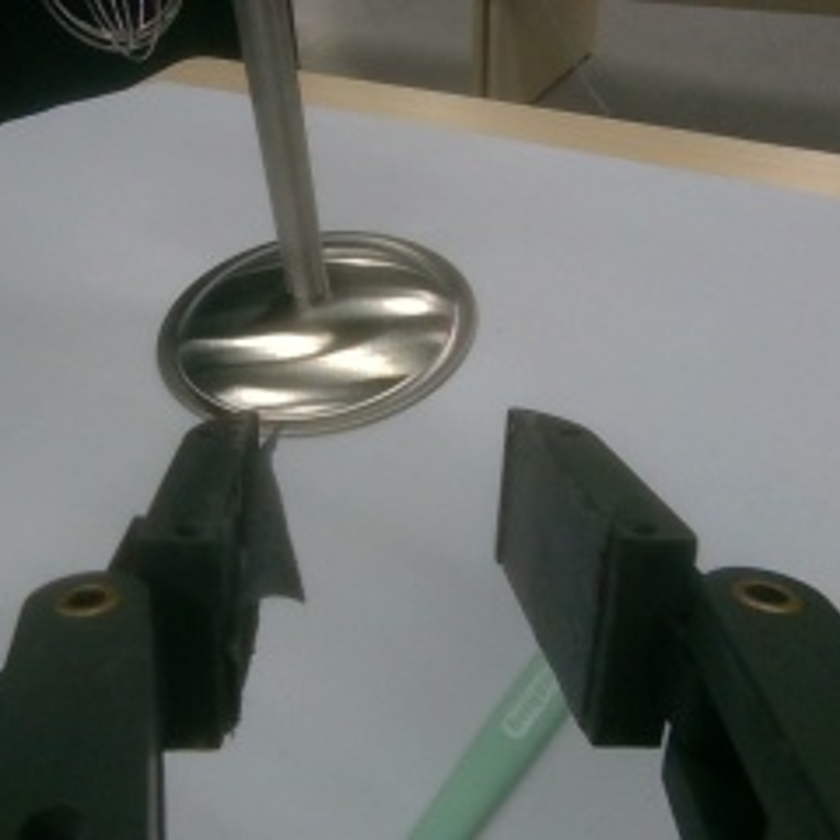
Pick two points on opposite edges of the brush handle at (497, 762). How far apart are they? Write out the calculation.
True size ≈ 1.5 cm
Opposite edges: (470, 743), (518, 777)
Size in pixels = √((518 − 470)² + (777 − 743)²) = 59 px
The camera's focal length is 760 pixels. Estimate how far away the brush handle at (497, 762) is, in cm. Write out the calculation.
Distance from the camera = focal length × true size ÷ size in pixels = 760 × 1.5 ÷ 59 = 19.3 cm
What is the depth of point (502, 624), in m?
0.236
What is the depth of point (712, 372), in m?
0.297
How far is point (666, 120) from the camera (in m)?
1.705
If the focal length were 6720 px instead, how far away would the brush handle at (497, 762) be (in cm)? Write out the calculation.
Distance from the camera = focal length × true size ÷ size in pixels = 6720 × 1.5 ÷ 59 = 170.8 cm
